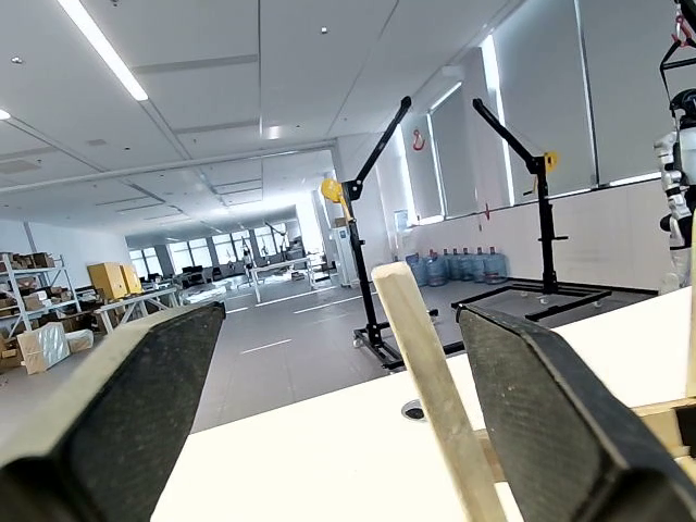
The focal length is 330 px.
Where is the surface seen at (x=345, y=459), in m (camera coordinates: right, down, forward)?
(-0.003, 0.197, 0.374)

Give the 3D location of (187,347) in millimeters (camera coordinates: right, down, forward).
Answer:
(-38, 15, 79)

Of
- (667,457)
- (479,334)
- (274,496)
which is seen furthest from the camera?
(274,496)

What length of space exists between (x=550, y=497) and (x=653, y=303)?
0.794m

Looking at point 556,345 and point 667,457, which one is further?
point 556,345

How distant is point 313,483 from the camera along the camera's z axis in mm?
346

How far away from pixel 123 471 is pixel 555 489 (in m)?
0.080

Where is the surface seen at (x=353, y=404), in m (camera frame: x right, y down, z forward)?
(0.009, 0.175, 0.483)

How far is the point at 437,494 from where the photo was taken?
305 mm

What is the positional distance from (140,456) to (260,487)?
0.345m

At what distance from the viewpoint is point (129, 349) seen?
2.44 inches

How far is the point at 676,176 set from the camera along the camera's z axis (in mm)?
1612

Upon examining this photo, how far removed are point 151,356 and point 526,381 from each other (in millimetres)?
75

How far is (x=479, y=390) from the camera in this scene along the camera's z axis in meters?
0.090

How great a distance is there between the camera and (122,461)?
6.0cm

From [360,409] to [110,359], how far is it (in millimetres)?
442

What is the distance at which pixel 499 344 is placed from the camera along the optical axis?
0.075 m

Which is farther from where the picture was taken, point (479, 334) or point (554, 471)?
point (479, 334)

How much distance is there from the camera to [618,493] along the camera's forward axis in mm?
49

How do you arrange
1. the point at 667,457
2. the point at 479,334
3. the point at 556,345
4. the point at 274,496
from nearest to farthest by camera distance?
1. the point at 667,457
2. the point at 556,345
3. the point at 479,334
4. the point at 274,496

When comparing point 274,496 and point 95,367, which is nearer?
point 95,367

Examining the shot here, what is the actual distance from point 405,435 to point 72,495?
0.389 metres

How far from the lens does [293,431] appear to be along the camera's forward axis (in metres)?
0.446
